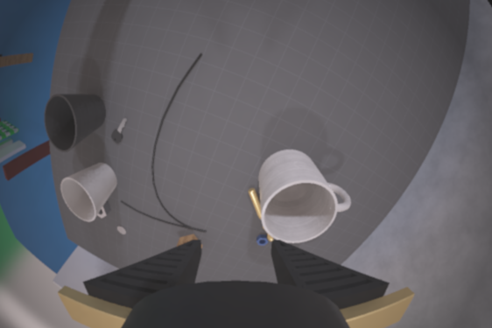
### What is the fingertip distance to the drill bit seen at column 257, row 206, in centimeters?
20.1

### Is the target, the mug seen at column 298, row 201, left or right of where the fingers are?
right

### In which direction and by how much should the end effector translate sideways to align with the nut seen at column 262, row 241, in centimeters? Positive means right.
4.9

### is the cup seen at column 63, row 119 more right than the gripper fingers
no

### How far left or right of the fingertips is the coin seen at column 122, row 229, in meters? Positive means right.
-0.258

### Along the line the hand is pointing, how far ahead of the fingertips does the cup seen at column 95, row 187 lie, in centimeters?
14.3

